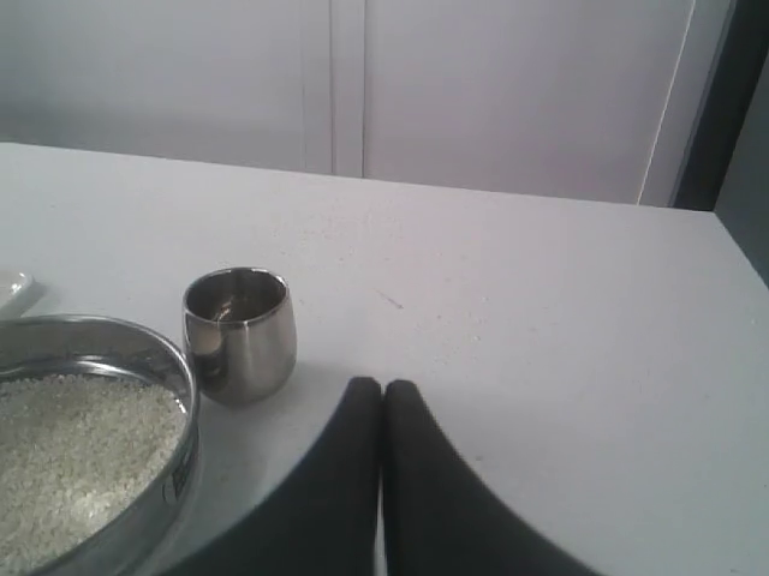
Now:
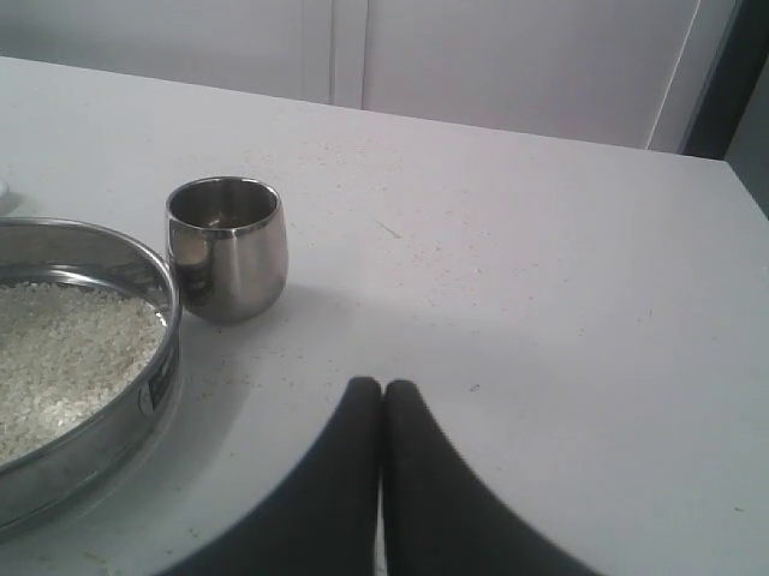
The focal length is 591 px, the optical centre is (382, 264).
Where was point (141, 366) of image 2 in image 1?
[163, 454]
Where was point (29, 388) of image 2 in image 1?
[61, 481]
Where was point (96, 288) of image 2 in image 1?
[119, 377]
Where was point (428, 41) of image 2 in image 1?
[422, 107]
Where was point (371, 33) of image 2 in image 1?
[369, 101]
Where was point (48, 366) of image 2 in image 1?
[77, 458]
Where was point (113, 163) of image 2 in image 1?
[130, 248]
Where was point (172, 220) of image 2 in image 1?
[188, 314]
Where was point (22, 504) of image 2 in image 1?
out of view
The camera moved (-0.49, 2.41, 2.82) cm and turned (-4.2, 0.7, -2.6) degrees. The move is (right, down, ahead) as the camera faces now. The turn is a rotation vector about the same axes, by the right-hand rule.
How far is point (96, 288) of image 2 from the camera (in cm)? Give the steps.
Match in image 1: (119, 377)
Lens distortion: small
Without the rotation = (119, 377) rotated by (4.2, -0.7, 2.6) degrees = (109, 321)
Parallax in y = 321 - 288 = 33 px
Pixels from centre = 321 - 264 = 57 px
Depth = (focal length * move down - pixels from centre * move ahead) / parallax = (591 * 2.41 - 57 * 2.82) / 33 = (1424.31 - 160.74) / 33 = 1263.57 / 33 = 38.3 cm
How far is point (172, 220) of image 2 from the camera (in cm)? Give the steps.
Match in image 1: (188, 314)
Lens distortion: small
Without the rotation = (188, 314) rotated by (4.2, -0.7, 2.6) degrees = (179, 262)
Parallax in y = 262 - 220 = 42 px
Pixels from centre = 262 - 264 = -2 px
Depth = (focal length * move down - pixels from centre * move ahead) / parallax = (591 * 2.41 - (-2) * 2.82) / 42 = (1424.31 - (-5.64)) / 42 = 1429.95 / 42 = 34.0 cm
